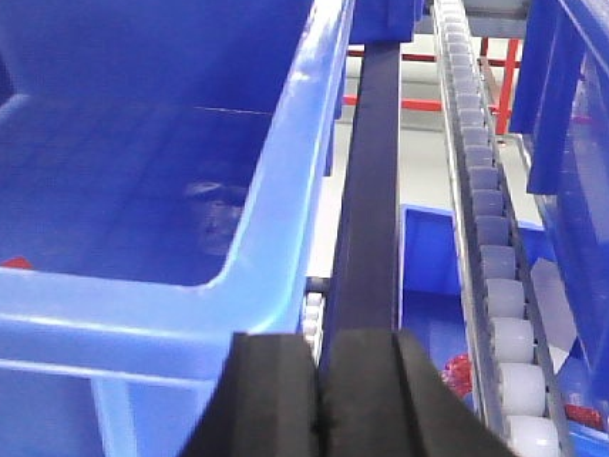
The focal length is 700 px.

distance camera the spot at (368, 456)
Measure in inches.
about 3.3 inches
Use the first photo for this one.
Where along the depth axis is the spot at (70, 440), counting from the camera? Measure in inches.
about 7.3 inches
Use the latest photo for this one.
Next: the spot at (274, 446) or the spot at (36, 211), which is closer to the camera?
the spot at (274, 446)
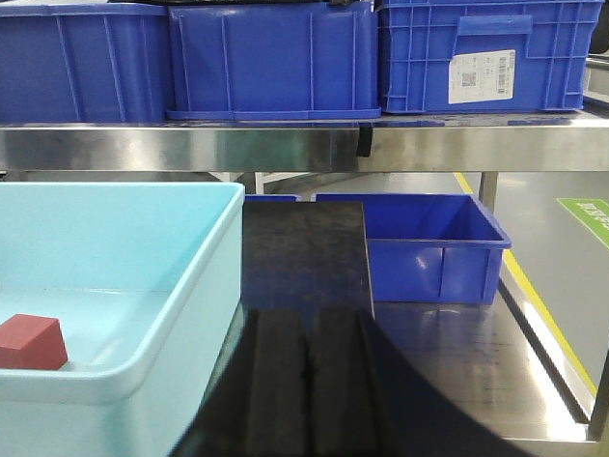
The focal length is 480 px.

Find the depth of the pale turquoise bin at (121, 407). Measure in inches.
about 7.8 inches
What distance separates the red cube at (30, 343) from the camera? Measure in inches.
about 12.2 inches
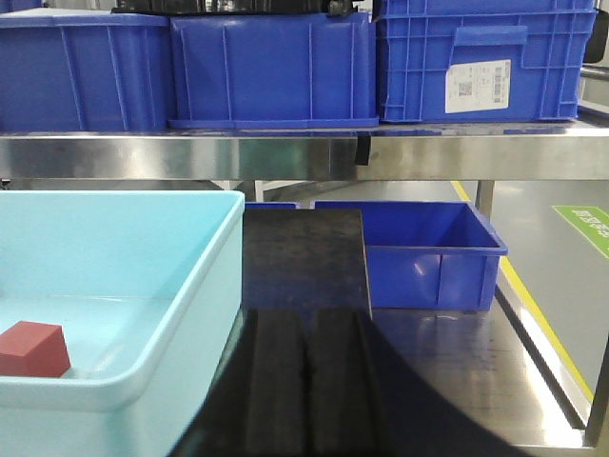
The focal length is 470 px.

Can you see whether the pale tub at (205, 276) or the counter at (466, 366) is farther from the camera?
the counter
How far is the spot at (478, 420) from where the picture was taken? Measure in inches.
about 34.8 inches
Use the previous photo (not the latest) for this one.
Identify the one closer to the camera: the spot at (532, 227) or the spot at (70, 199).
the spot at (70, 199)
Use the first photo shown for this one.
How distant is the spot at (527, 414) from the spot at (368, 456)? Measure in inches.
about 12.5 inches
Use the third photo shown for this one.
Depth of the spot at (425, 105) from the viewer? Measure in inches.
about 30.5 inches
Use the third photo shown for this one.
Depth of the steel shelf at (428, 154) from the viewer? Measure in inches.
about 23.9 inches
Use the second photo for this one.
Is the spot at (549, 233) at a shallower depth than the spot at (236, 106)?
nope
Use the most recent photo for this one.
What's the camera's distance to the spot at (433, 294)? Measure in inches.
about 46.1 inches
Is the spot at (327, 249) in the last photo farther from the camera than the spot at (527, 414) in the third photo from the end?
yep
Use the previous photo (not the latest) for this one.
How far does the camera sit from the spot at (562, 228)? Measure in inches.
about 99.9 inches
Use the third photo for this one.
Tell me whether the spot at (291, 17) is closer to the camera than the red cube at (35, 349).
nope
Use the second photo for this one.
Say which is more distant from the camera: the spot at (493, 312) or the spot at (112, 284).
the spot at (493, 312)
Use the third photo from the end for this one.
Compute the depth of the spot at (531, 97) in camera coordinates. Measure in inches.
about 22.2 inches
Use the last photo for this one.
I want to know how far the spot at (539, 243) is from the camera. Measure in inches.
about 96.6 inches
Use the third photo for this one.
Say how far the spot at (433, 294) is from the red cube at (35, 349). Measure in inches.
about 39.4 inches
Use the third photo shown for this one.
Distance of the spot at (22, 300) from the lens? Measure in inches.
about 17.2 inches
